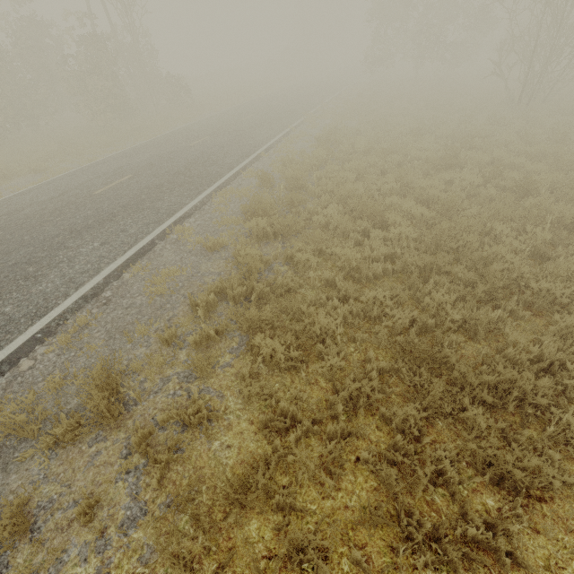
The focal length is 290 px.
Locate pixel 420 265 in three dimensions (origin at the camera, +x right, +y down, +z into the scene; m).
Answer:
(2.54, -0.42, 5.46)

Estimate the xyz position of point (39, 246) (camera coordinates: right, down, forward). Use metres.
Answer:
(-6.02, -0.99, 6.97)

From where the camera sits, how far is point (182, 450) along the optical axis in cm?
346

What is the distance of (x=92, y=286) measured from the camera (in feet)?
19.0

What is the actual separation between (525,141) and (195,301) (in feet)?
44.8

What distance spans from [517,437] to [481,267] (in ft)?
10.7

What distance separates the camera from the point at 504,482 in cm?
301

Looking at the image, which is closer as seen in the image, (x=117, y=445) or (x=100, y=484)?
(x=100, y=484)

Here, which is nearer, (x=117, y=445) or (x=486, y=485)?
(x=486, y=485)

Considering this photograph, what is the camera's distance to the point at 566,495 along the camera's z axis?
3.02 m

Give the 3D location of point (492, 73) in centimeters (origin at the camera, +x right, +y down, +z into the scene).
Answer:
(1090, -1128, 1520)

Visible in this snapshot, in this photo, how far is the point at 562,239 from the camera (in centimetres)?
619

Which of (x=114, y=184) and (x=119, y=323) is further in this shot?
(x=114, y=184)

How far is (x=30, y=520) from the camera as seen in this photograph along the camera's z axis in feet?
9.79

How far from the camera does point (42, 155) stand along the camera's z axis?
13.9 m

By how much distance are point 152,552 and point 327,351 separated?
9.64ft

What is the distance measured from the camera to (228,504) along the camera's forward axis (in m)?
3.14

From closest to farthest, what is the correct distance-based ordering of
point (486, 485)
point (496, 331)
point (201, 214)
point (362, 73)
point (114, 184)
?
point (486, 485) → point (496, 331) → point (201, 214) → point (114, 184) → point (362, 73)

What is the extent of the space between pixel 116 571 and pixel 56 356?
328cm

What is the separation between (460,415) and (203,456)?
2973 millimetres

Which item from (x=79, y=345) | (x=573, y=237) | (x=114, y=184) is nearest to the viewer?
(x=79, y=345)

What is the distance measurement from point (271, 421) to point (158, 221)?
249 inches

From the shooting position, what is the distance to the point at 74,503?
3.08 meters
